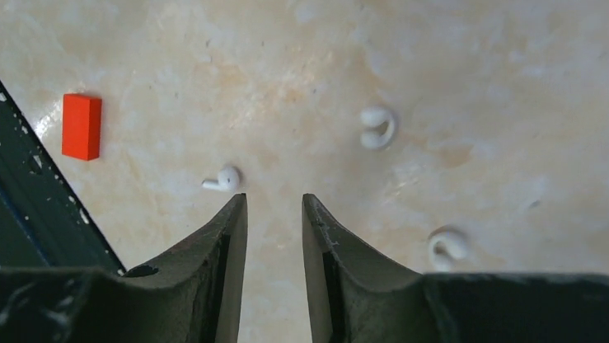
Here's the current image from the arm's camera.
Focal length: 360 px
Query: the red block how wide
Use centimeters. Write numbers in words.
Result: three centimetres
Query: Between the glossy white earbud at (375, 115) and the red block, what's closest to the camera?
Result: the glossy white earbud
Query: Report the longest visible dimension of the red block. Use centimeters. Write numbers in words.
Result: five centimetres
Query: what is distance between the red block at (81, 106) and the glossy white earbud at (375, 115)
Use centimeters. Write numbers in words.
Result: twenty-two centimetres
